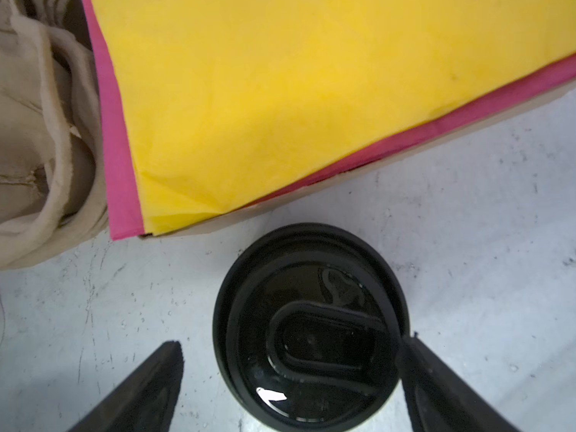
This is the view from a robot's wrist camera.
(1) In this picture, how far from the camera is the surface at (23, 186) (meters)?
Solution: 0.153 meters
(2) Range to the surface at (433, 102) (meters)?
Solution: 0.095 meters
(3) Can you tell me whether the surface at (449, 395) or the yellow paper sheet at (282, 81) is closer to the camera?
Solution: The surface at (449, 395)
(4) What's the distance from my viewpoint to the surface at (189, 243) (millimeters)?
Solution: 165 millimeters
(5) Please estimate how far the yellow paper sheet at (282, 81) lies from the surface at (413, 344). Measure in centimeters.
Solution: 10.2 centimeters
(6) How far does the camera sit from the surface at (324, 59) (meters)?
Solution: 0.098 meters
